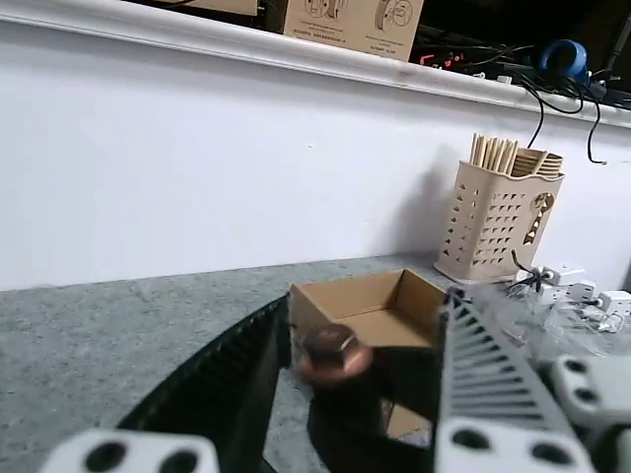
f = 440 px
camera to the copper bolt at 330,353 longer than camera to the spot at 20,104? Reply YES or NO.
NO
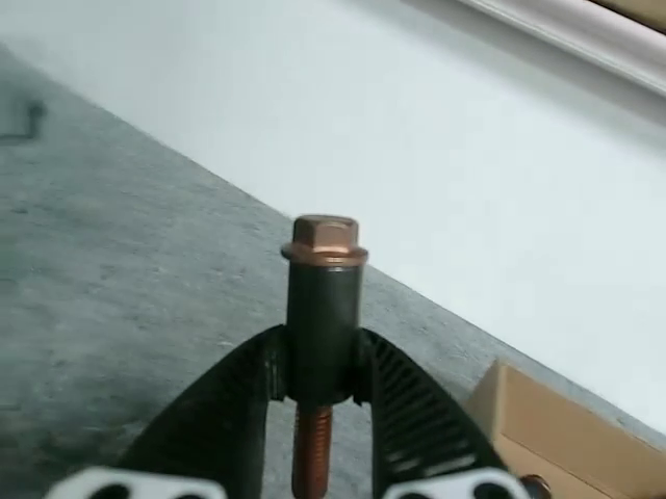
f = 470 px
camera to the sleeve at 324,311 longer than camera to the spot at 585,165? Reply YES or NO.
NO
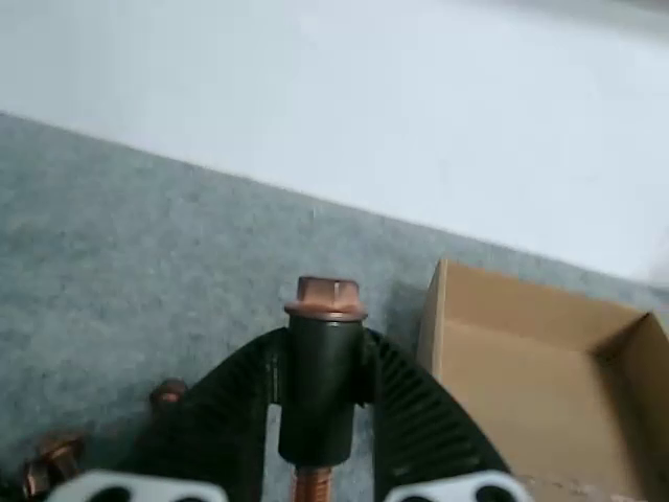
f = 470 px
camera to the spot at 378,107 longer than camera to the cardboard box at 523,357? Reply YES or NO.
YES
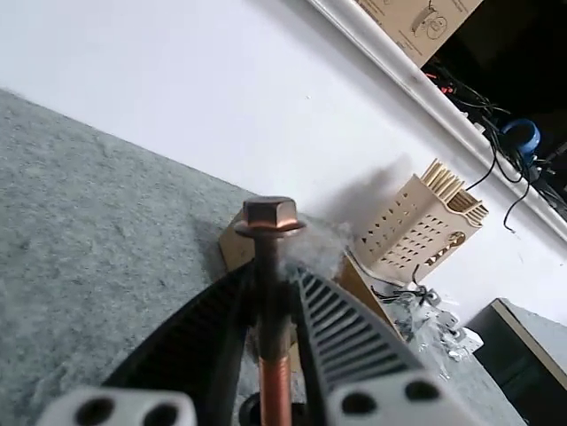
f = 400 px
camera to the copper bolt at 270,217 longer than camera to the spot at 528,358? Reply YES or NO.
NO
